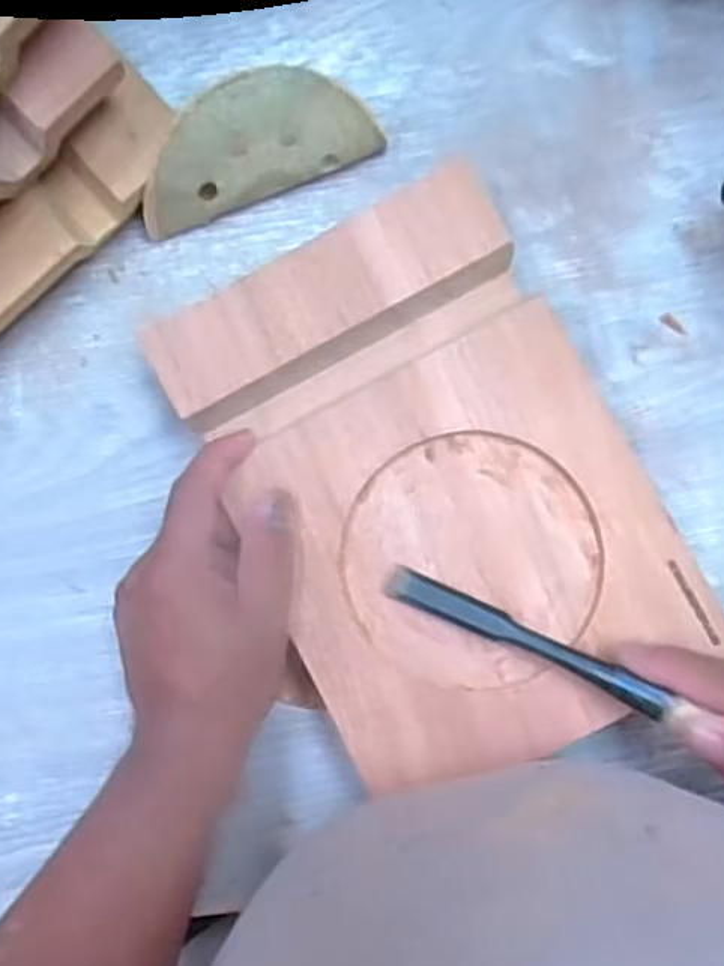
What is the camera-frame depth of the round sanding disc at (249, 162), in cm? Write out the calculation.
Edges: (141, 208), (374, 117)
Actual size across the view ~ 11.8 cm
Size in pixels = sqrt((374 - 141)**2 + (208 - 117)**2) = 250 px
Focal length ~ 910 px
Depth = focal length * actual size / size in pixels = 910 * 11.8 / 250 = 43.0 cm
